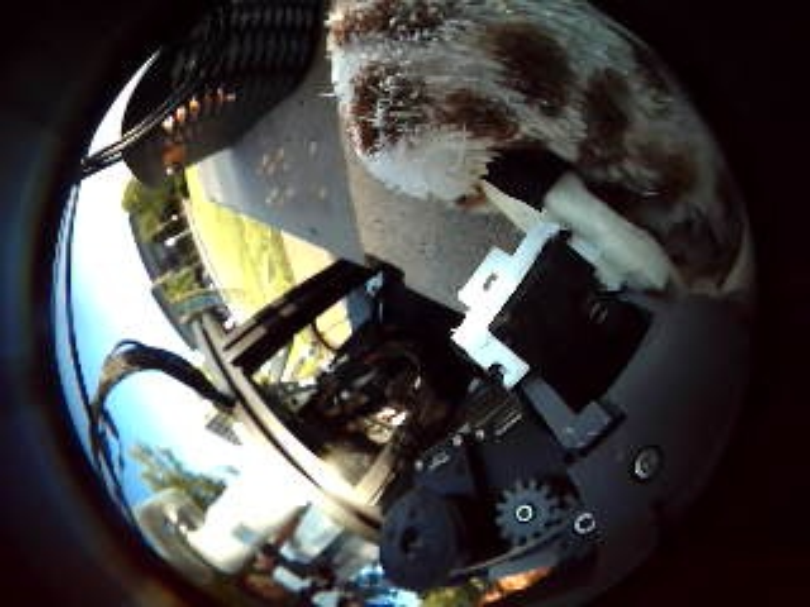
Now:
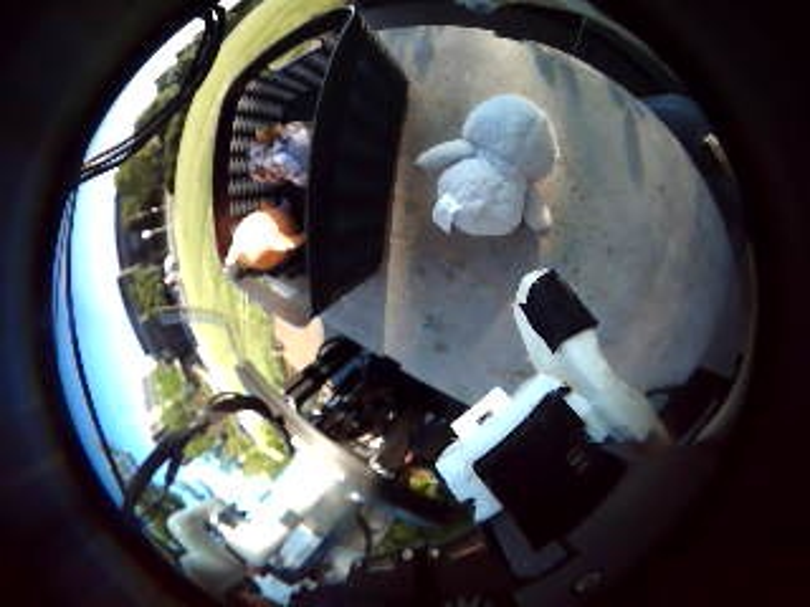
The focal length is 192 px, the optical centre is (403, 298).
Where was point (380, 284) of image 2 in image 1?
[322, 78]
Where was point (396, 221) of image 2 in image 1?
out of view
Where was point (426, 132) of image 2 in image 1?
out of view
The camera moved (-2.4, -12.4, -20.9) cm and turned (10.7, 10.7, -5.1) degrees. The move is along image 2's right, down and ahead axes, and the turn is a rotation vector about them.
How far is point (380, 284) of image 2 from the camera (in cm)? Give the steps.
In image 1: (322, 78)
Lens distortion: too large to triangulate
Estimated depth ≈ 30.2 cm
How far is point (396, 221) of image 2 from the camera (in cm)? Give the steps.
In image 1: out of view, so can't triangulate
Estimated depth ≈ 25.0 cm
